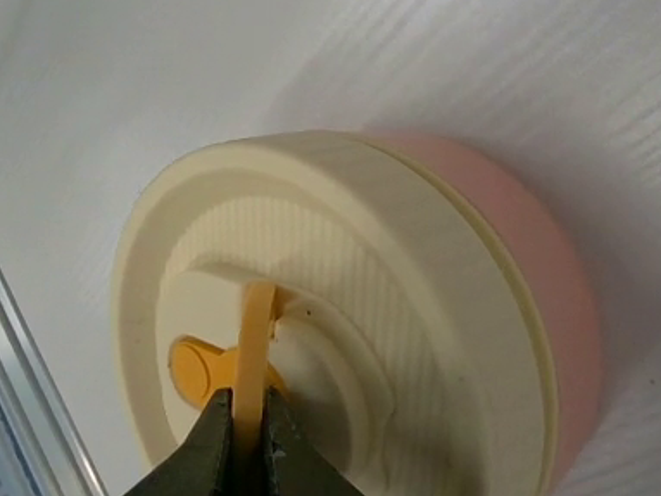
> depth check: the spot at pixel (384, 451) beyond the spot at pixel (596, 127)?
no
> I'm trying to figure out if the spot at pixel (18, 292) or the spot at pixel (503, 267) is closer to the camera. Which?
the spot at pixel (503, 267)
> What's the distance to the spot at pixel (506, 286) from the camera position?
approx. 129 mm
